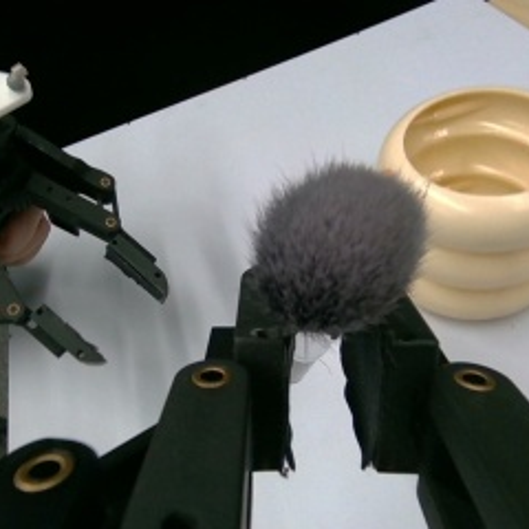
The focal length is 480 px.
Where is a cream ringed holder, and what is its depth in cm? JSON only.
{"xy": [490, 199], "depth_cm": 21.1}
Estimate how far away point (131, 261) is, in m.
0.245
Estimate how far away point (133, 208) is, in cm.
41.0
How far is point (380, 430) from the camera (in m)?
0.077
